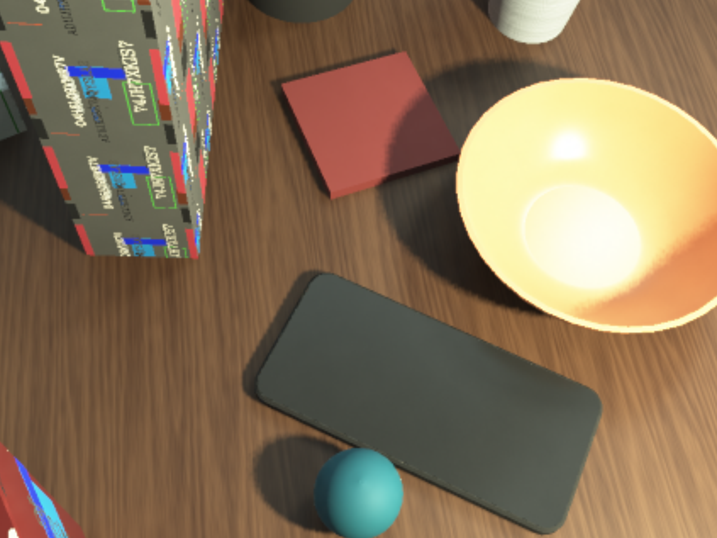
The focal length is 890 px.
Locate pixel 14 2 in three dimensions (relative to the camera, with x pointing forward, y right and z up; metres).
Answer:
(0.307, -0.118, 0.092)

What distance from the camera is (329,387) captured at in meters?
0.43

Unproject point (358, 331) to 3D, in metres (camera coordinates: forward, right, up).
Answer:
(0.445, 0.000, -0.032)

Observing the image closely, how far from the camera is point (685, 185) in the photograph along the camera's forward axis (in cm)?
48.5

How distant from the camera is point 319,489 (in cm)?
38.5

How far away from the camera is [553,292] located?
466 mm

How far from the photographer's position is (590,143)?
50.2cm

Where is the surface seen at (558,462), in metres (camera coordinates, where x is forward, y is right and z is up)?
(0.420, 0.095, -0.092)

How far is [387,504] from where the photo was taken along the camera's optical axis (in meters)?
0.38

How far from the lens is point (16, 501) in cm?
26.2

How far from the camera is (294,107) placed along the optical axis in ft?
1.67

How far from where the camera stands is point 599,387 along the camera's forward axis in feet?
1.47
